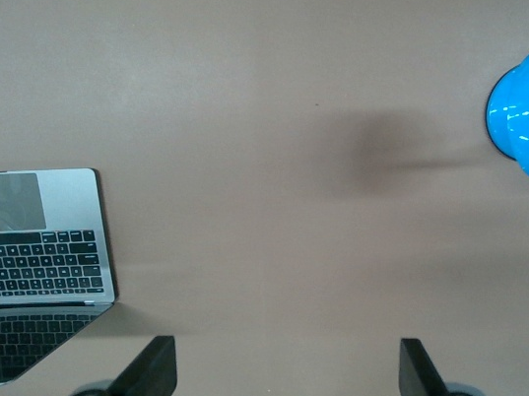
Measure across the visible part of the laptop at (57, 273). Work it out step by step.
True span ≈ 24.6 cm
Endpoints: (57, 169), (57, 346)
Span in the image = 346 - 169 = 177 px
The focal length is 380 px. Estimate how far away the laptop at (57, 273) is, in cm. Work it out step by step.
Distance from the camera = focal length · true span / span in the image = 380 · 24.6 / 177 = 52.8 cm
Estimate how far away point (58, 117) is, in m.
0.54
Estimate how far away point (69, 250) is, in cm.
57.1
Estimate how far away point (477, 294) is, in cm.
59.4
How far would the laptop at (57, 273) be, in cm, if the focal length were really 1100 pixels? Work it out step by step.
Distance from the camera = focal length · true span / span in the image = 1100 · 24.6 / 177 = 152.9 cm
